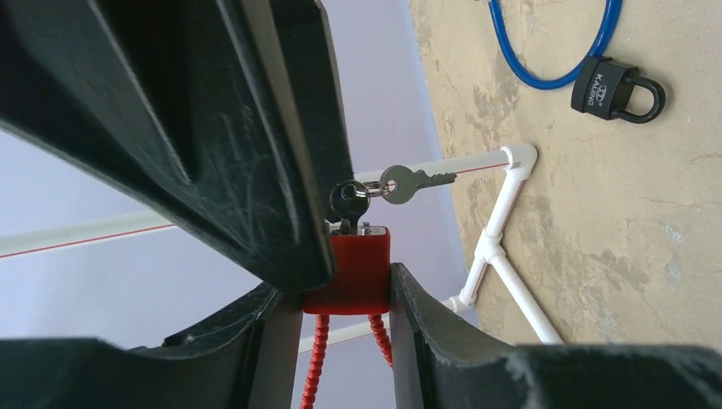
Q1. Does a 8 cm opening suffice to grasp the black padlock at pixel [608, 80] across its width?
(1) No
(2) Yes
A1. 2

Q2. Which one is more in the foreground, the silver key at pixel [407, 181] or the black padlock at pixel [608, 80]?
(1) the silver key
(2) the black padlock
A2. 1

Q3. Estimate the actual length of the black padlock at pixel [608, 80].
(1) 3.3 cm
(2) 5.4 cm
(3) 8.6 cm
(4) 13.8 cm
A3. 3

